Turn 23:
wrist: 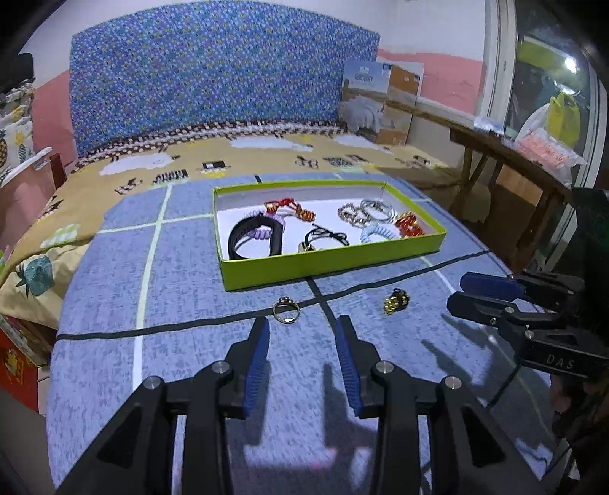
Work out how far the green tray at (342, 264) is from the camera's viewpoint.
about 22.3 cm
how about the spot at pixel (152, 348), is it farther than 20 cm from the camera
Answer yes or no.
no
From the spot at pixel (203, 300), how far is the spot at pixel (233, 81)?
about 132.0 cm
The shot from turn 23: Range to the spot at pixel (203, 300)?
about 18.4 cm
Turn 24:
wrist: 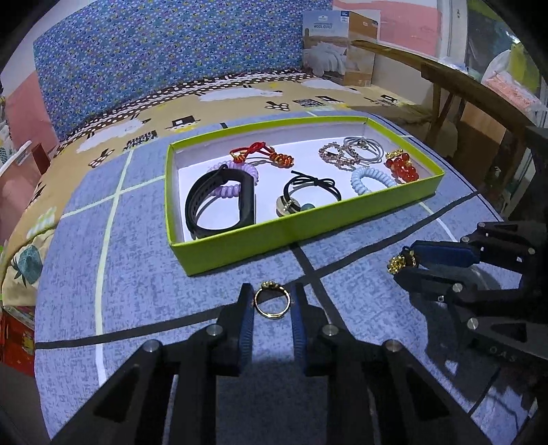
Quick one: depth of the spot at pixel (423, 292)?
about 10.5 cm
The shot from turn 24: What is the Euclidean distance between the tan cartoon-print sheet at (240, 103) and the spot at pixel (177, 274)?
about 68.9 cm
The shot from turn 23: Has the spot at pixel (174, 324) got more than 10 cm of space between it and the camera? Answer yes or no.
yes
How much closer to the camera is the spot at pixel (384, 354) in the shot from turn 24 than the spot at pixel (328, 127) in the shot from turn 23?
125.0 cm
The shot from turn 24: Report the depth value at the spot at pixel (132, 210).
about 17.6 cm
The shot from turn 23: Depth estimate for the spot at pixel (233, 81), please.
about 96.8 cm
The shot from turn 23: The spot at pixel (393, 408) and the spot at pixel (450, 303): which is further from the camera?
the spot at pixel (450, 303)
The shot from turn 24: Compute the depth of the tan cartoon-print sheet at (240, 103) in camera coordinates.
about 62.1 cm
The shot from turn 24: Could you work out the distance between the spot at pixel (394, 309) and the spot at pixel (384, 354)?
about 6.6 cm
